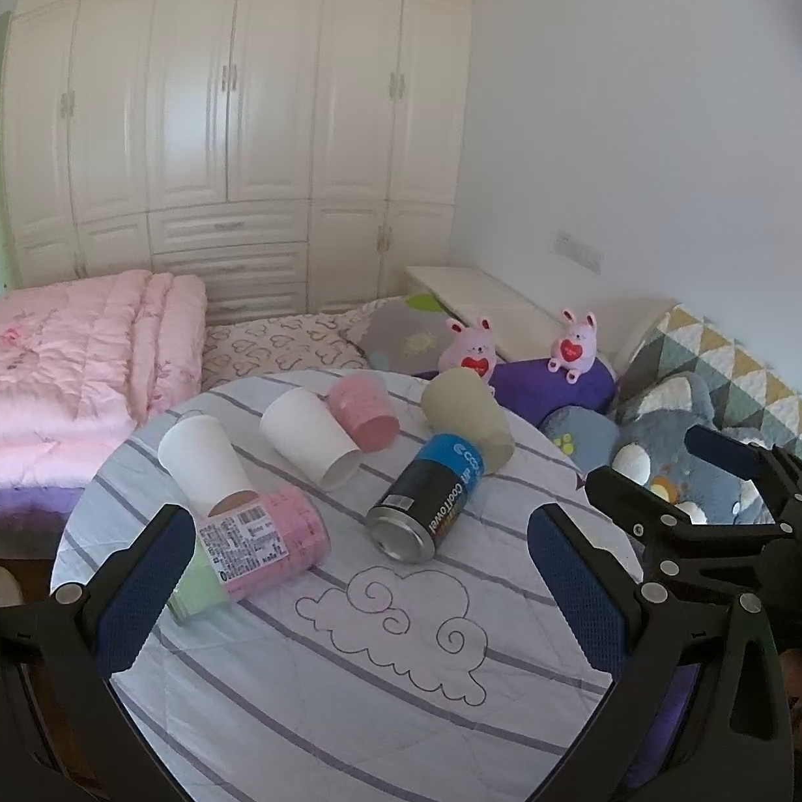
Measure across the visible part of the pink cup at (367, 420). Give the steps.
Actual span ≈ 8.6 cm
Endpoints: (346, 377), (382, 449)
Span in the image = √((382 − 346)² + (449 − 377)²) = 80 px
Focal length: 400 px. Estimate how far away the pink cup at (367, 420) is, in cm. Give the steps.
Distance from the camera = focal length × actual span ÷ span in the image = 400 × 8.6 ÷ 80 = 43.0 cm
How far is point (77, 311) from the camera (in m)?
1.030
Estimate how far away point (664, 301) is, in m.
0.886
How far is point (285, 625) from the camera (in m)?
0.259
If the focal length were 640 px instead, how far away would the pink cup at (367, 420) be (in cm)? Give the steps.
Distance from the camera = focal length × actual span ÷ span in the image = 640 × 8.6 ÷ 80 = 68.8 cm
